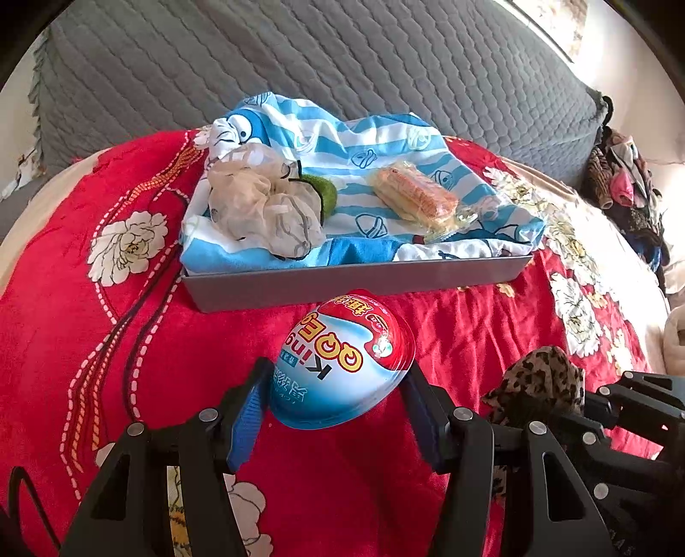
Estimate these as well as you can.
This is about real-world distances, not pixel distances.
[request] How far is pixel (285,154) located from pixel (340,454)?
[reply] I get 11.7 inches.
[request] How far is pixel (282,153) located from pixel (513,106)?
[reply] I get 30.8 inches.
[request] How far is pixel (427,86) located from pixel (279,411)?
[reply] I get 27.8 inches.
